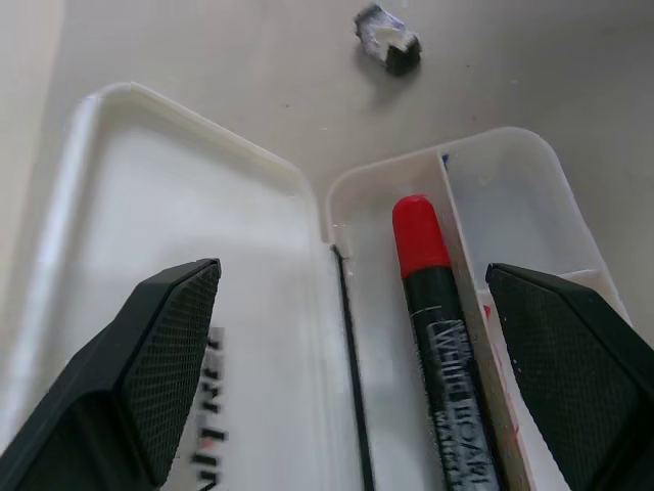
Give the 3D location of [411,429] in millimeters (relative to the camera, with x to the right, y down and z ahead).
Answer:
(29, 63, 140)

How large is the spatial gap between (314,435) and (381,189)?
0.105 metres

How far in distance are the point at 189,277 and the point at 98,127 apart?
0.064m

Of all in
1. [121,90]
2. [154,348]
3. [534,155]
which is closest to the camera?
[154,348]

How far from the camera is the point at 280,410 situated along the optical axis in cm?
12.8

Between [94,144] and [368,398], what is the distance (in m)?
0.123

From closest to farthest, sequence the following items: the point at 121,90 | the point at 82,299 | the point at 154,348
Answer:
1. the point at 154,348
2. the point at 82,299
3. the point at 121,90

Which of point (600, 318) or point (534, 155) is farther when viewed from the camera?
point (534, 155)

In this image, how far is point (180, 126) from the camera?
14.0 cm

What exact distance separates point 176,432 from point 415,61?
0.202m

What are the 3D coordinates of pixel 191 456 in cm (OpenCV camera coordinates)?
(-3.5, 5.4, 10.4)

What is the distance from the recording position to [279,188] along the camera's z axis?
17.5 centimetres

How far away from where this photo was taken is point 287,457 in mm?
124

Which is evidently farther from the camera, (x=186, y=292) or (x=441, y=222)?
(x=441, y=222)

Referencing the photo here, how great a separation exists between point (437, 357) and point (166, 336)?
9.6 centimetres

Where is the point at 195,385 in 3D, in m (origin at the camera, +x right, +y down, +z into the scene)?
(-0.028, 0.029, 0.085)

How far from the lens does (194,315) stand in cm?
8.3

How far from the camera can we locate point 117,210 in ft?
0.356

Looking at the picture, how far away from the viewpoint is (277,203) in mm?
168

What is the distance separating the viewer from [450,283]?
146 millimetres

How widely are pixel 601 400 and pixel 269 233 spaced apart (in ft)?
0.380

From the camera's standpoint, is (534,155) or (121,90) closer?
(121,90)

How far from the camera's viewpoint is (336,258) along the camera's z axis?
0.566ft
